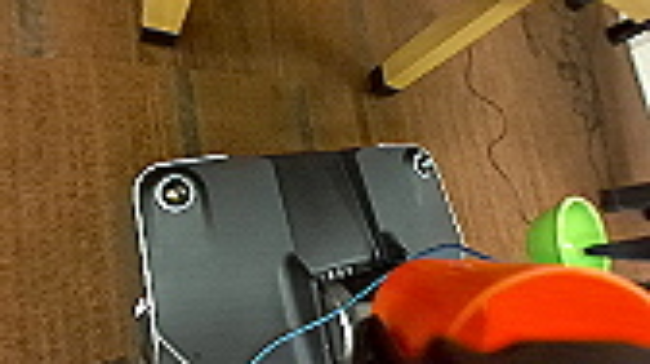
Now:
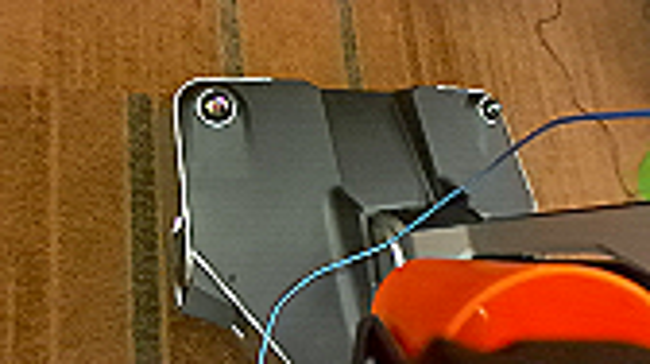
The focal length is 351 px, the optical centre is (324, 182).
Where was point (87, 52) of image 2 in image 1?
[34, 152]
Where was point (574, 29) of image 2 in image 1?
[500, 74]
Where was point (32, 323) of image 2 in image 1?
out of view
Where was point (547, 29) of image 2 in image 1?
[477, 77]
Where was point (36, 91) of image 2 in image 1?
out of view
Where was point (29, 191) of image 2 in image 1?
out of view
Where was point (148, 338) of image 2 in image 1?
out of view
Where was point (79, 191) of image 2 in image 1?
[34, 302]
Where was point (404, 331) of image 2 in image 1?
on the gripper
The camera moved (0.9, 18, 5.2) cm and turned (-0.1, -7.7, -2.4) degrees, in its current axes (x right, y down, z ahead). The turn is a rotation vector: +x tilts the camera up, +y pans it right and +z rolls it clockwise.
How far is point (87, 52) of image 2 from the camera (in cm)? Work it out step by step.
Same point in image 1: (34, 152)
Lens distortion: small
With the camera's turn undone = (34, 152) rotated by (0.1, 7.7, 2.4) degrees = (107, 144)
Shift in y = 144 - 52 = 92 px
Pixels from centre = 144 - 182 = -38 px
Depth = (focal length × move down - pixels from centre × move ahead) / shift = (351 × 18 - (-38) × 5.2) / 92 = (6318 - (-197.6)) / 92 = 6515.6 / 92 = 70.8 cm
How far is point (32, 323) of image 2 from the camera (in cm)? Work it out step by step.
Same point in image 1: out of view, so can't triangulate
Estimated depth ≈ 59.6 cm
